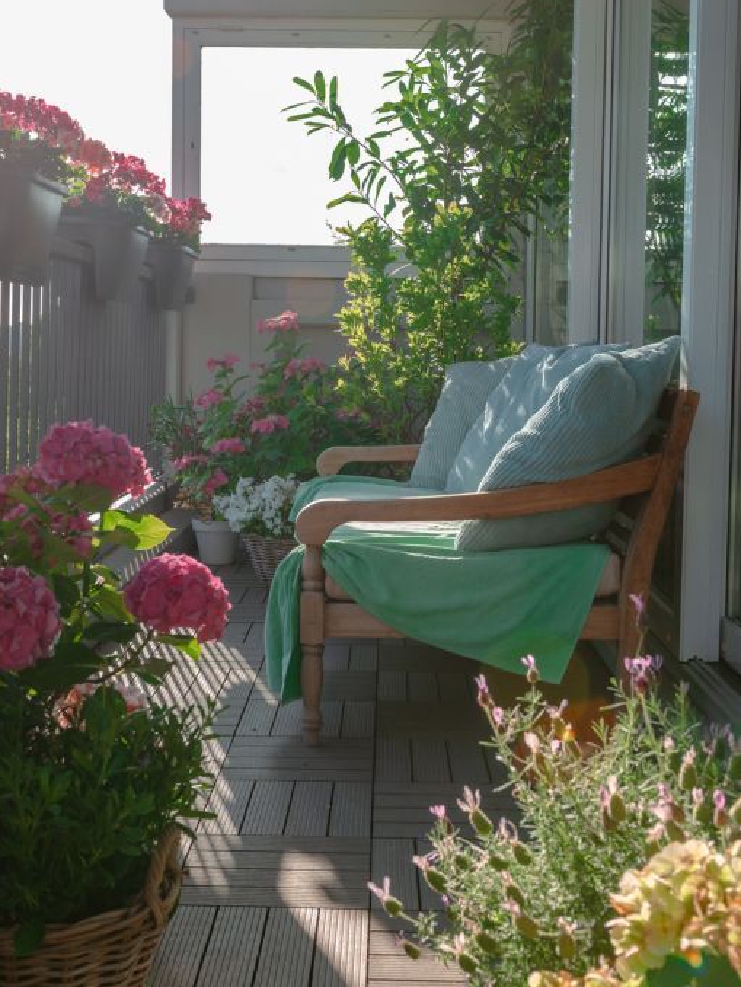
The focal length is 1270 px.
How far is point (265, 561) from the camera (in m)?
4.586
